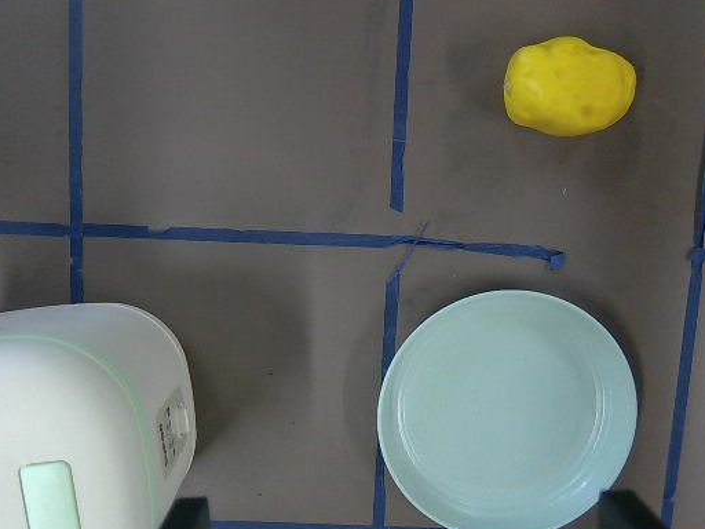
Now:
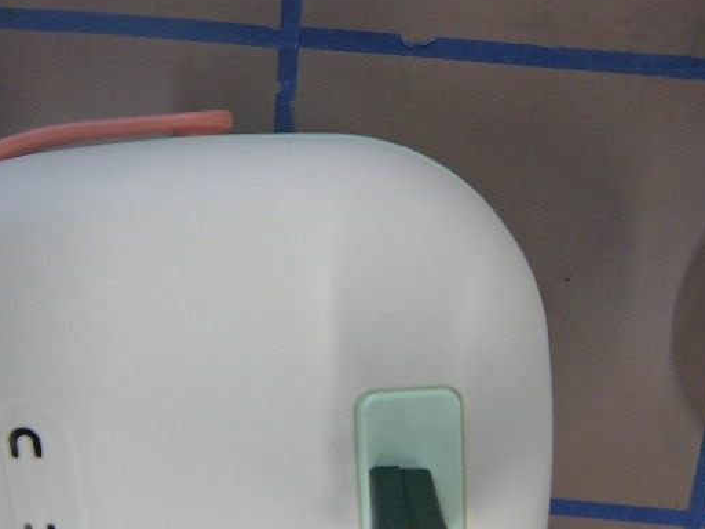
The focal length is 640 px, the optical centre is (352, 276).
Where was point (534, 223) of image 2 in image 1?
[245, 339]
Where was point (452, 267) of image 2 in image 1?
[68, 405]
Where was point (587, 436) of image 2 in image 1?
[297, 477]
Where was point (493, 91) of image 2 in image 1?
[209, 258]
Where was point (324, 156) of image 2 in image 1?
[9, 354]
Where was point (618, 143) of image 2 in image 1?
[293, 287]
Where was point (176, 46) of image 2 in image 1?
[3, 237]
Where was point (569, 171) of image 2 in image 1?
[263, 305]
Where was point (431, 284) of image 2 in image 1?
[57, 414]
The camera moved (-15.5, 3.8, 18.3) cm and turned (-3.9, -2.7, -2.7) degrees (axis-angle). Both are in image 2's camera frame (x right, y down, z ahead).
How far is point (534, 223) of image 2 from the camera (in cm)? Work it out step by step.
In image 1: (245, 339)
Lens distortion: small
With the camera's turn undone = (245, 339) rotated by (3.9, 2.7, 2.7) degrees = (274, 291)
Parallax in x = 274 - 534 = -260 px
Pixels from centre = 274 - 352 = -78 px
Depth = (focal length * move right - pixels from centre * move ahead) / parallax = (640 * (-15.5) - (-78) * 18.3) / (-260) = (-9920 - (-1427.4)) / (-260) = -8492.6 / (-260) = 32.7 cm
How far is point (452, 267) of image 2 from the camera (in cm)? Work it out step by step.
In image 1: (68, 405)
Lens distortion: small
With the camera's turn undone = (68, 405) rotated by (3.9, 2.7, 2.7) degrees = (102, 346)
Parallax in x = 102 - 452 = -350 px
Pixels from centre = 102 - 352 = -250 px
Depth = (focal length * move right - pixels from centre * move ahead) / parallax = (640 * (-15.5) - (-250) * 18.3) / (-350) = (-9920 - (-4575)) / (-350) = -5345 / (-350) = 15.3 cm
